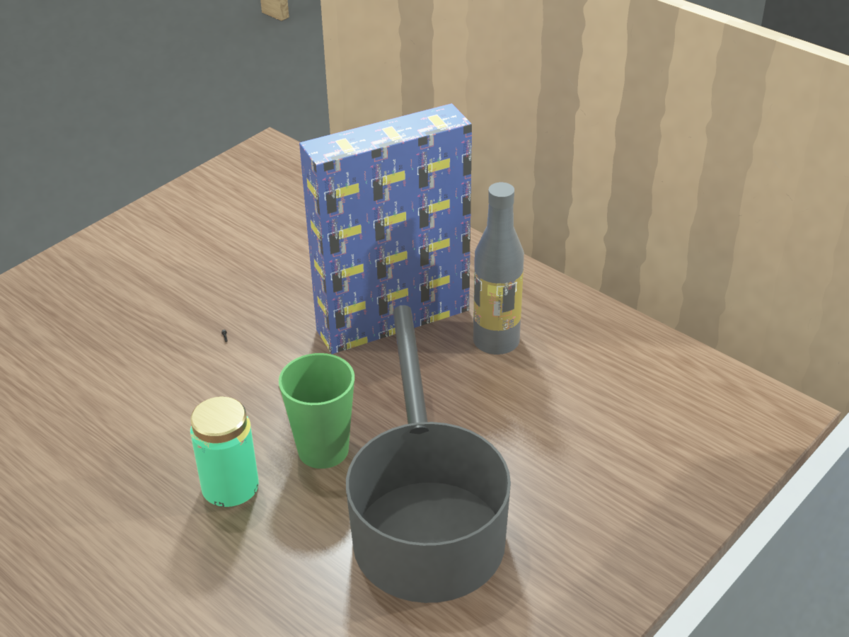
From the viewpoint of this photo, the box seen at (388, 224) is 4.8 feet away.
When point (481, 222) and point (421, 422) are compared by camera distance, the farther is point (481, 222).
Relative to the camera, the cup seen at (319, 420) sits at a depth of 4.4 feet.
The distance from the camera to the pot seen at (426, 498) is 4.5 feet.
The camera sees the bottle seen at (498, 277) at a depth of 4.8 feet.
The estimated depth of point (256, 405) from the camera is 4.9 feet.
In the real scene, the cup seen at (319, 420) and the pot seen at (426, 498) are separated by 0.5 feet, point to point.
